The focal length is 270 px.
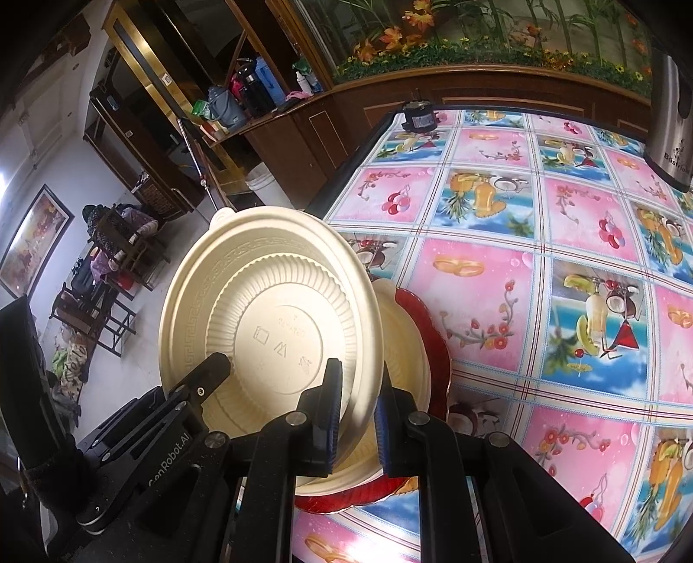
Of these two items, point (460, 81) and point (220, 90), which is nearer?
point (460, 81)

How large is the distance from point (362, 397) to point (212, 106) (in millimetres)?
1899

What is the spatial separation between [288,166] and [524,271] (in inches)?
64.04

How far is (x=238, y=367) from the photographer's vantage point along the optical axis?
0.555 feet

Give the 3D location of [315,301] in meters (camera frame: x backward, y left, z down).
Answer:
(-0.157, 0.022, 0.002)

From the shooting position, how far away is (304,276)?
0.158m

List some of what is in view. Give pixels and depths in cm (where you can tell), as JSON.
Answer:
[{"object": "steel flask", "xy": [669, 108]}, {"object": "red plate", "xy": [433, 342], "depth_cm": 18.1}, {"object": "cream plastic bowl", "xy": [269, 312], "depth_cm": 16.9}, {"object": "table", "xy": [520, 269], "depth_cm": 23.1}]

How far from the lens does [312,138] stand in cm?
128.7

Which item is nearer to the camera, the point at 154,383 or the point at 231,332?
the point at 231,332

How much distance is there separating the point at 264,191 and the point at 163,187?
7.259 feet

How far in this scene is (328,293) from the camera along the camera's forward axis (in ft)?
0.500

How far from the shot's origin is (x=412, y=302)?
206mm

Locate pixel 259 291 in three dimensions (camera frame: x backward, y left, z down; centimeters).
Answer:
(-17.1, 6.3, -0.5)

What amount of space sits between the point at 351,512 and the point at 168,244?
3.709 metres

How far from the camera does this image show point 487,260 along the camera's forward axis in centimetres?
25.1

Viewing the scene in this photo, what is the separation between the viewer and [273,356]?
0.164m

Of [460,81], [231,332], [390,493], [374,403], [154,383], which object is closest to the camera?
[374,403]

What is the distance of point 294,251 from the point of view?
15.0 centimetres
